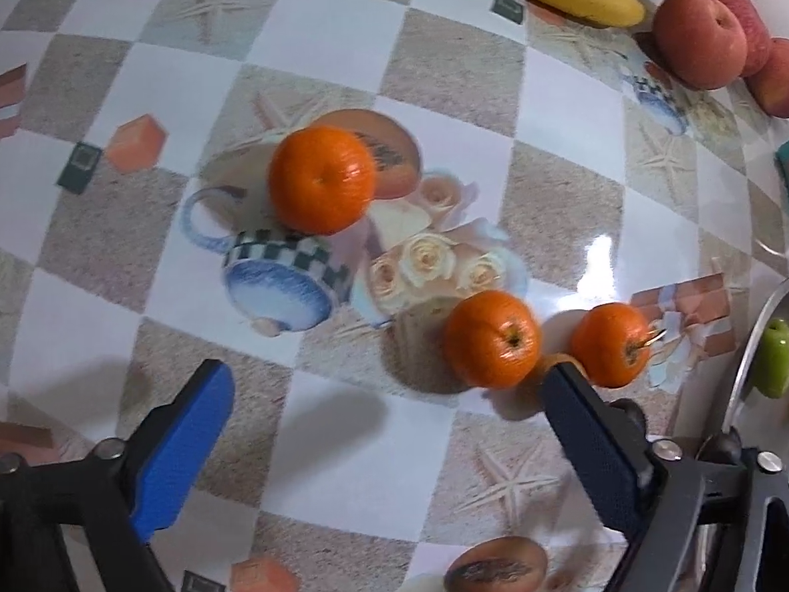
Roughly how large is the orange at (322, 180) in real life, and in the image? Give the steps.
Real size: about 3.9 cm
Edges: (322, 125), (322, 234)
Apparent size = 234 - 125 = 109 px
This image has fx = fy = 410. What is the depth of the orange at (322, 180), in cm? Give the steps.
Distance = focal length * real size / apparent size = 410 * 3.9 / 109 = 14.7 cm
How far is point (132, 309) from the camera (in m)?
0.145
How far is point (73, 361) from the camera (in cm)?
13.4
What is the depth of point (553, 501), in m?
0.152
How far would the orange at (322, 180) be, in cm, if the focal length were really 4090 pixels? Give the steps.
Distance = focal length * real size / apparent size = 4090 * 3.9 / 109 = 146.3 cm
